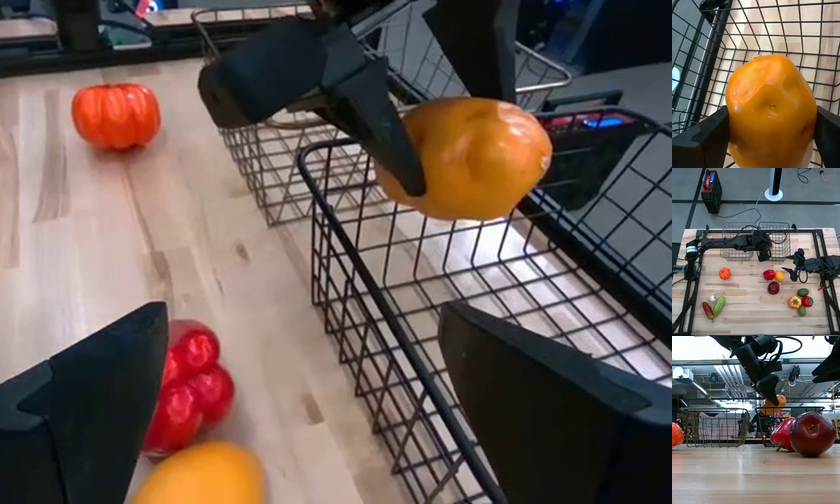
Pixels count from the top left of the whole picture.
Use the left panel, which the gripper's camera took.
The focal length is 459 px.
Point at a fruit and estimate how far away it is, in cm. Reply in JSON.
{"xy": [474, 158], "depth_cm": 20.3}
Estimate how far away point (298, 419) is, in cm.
28.6
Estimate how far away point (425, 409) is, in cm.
29.4
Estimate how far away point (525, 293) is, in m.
0.370
